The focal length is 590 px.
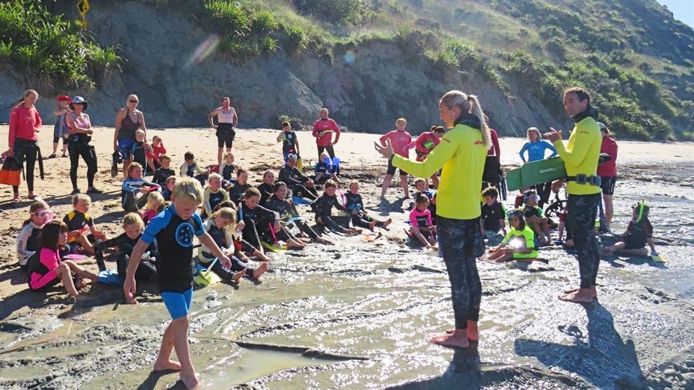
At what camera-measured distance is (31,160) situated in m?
8.88

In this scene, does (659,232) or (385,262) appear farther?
(659,232)

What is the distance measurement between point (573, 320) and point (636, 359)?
2.36 ft

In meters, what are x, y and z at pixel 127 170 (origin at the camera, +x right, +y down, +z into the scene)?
(-3.27, -0.37, 8.73)

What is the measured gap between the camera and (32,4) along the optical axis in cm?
1588

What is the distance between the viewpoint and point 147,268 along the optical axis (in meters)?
5.97

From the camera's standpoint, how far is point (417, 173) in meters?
4.41

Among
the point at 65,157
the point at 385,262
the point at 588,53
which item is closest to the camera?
the point at 385,262

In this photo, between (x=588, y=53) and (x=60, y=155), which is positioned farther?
(x=588, y=53)

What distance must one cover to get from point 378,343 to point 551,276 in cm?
309

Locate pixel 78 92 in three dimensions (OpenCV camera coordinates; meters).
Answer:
(-7.25, -2.76, 15.81)

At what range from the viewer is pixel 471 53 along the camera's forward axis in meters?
29.0

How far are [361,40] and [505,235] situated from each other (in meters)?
17.7

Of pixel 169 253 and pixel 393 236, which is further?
pixel 393 236

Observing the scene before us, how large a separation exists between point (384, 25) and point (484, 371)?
25727mm

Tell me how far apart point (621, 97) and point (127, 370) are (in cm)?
4197

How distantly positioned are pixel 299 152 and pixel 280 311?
28.4ft

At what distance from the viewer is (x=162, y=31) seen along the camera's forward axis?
64.6 feet

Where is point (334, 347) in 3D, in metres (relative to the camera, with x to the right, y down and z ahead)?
(-0.10, 1.22, 4.68)

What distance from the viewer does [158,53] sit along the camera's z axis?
1927cm

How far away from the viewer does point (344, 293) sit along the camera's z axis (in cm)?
597

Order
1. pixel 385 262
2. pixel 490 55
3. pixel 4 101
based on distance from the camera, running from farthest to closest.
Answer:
pixel 490 55 → pixel 4 101 → pixel 385 262

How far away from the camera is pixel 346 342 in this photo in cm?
479
